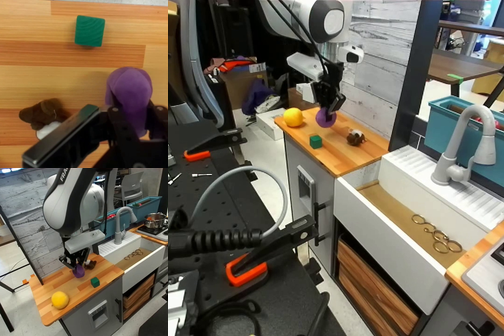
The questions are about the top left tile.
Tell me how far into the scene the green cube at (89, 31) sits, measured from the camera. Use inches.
7.2 in
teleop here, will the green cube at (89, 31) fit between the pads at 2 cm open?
Nope
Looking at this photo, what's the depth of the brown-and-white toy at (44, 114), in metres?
0.221 m
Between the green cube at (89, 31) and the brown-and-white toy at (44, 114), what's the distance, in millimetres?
119 mm
